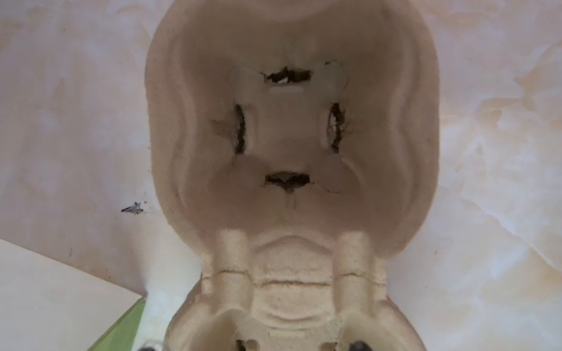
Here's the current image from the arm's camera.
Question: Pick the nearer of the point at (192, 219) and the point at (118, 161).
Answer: The point at (192, 219)

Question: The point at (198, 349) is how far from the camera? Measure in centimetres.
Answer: 14.1 cm

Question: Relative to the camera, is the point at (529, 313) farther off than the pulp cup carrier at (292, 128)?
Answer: Yes

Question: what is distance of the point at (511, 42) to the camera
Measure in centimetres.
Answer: 20.3 cm

